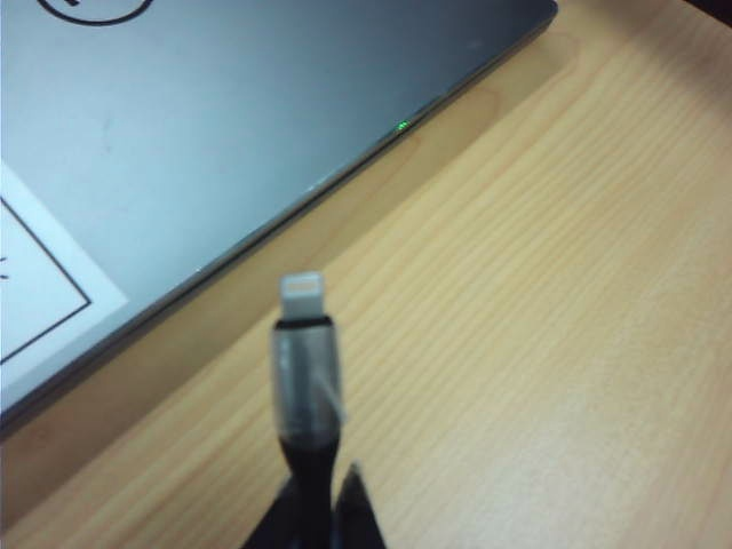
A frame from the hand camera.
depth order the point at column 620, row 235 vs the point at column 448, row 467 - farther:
The point at column 620, row 235.
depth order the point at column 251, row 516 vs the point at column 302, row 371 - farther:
The point at column 251, row 516.
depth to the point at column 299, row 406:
7.8 cm.
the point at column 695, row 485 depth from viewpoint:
17.3 cm.
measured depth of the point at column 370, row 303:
17.9 cm.
